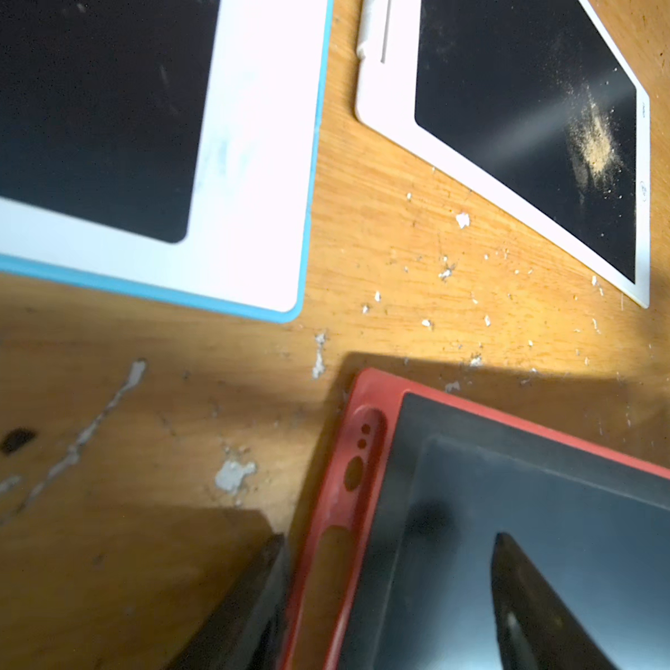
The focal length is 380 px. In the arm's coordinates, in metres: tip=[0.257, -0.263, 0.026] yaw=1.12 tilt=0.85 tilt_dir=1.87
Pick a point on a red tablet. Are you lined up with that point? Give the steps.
Red tablet: at (615, 552)
Going straight down, the gripper lands at: (360, 539)
Offset right in the image ≈ 0.086 m
Offset up in the image ≈ -0.017 m
Image right, in the arm's axes = (cos(yaw), sin(yaw)) = (cos(1.12), sin(1.12)) = (0.436, 0.900)
Image up, in the arm's axes = (-sin(yaw), cos(yaw)) = (-0.900, 0.436)
Move = offset right · image right + offset up · image up = 0.086 · (0.436, 0.900) + (-0.017) · (-0.900, 0.436) = (0.053, 0.070) m
Goal = tip + move = (0.257, -0.263) + (0.053, 0.070) = (0.310, -0.193) m
Distance to move = √(0.053² + 0.070²) = 0.088 m
Lined up (within 0.02 m)? 0.088 ≥ 0.02, so no
